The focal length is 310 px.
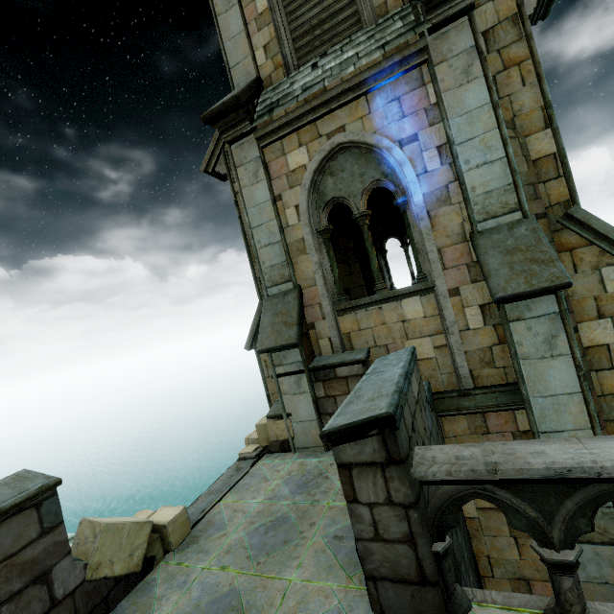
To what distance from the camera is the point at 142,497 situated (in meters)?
77.0

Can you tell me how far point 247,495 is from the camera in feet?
16.6

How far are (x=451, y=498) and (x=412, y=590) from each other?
0.81m

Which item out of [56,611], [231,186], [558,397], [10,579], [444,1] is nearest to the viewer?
[10,579]

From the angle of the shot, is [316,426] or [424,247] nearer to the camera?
[424,247]

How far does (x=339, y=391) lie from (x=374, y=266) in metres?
2.48

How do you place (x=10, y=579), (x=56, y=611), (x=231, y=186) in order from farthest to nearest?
(x=231, y=186), (x=56, y=611), (x=10, y=579)

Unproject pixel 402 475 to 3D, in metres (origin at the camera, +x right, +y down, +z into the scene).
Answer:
(0.76, 1.33, 2.43)

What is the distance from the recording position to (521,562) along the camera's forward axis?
5242mm

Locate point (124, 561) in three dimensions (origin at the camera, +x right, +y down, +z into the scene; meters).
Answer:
(-2.13, 2.96, 3.57)

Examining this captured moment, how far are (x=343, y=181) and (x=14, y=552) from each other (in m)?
6.63

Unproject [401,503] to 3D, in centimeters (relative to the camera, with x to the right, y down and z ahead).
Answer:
(76, 157, 246)

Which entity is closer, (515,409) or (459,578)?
(459,578)

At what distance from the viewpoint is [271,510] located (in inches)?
176

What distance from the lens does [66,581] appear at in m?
3.11

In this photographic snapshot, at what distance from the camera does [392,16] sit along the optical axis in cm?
590

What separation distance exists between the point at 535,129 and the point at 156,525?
27.9 ft

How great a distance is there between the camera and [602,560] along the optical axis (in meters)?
4.38

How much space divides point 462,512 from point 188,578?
455cm

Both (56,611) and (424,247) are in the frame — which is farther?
(424,247)

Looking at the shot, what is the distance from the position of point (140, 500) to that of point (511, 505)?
9700 centimetres

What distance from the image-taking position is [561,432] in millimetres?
4453

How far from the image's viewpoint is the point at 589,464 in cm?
200
